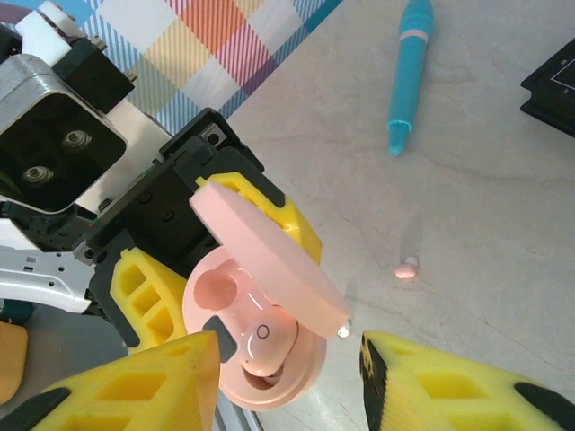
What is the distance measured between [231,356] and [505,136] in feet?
1.322

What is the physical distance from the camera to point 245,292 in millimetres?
121

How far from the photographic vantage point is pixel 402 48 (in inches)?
18.48

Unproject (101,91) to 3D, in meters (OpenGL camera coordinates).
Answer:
(-0.066, 0.046, -0.128)

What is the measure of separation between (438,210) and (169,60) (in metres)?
0.509

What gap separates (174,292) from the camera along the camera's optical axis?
13.7 centimetres

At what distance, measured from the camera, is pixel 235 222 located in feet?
0.296

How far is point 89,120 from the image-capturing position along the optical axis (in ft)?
0.391

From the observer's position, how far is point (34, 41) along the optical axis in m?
0.125

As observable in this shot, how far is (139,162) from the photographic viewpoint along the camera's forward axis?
0.554 feet

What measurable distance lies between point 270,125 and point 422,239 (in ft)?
1.070

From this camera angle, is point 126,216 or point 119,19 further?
point 119,19

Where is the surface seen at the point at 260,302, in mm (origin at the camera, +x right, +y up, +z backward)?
(-8, -28, -117)

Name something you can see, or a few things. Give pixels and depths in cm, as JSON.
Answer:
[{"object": "seated earbud", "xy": [264, 341], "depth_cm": 10.7}, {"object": "case", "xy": [269, 269], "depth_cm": 8.5}]

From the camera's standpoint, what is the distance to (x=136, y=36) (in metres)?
0.566

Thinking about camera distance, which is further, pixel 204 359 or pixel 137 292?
pixel 137 292

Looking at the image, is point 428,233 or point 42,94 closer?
point 42,94

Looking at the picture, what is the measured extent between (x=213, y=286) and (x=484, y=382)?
90 millimetres
